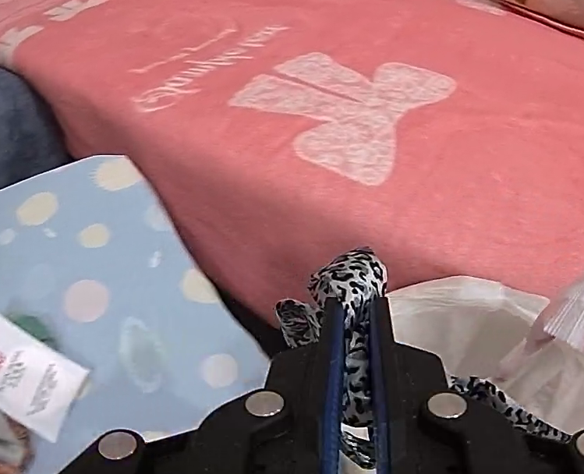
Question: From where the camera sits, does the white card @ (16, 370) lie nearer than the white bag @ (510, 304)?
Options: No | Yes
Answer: Yes

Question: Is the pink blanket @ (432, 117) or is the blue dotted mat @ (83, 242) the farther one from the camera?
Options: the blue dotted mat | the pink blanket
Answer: the pink blanket

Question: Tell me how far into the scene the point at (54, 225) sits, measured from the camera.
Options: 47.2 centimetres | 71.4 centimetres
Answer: 47.2 centimetres

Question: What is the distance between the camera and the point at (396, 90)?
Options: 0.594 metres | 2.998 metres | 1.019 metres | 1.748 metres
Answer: 0.594 metres

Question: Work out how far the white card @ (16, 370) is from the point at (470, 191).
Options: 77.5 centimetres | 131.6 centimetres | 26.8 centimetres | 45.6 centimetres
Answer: 45.6 centimetres

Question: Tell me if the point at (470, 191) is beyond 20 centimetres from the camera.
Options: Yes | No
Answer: Yes

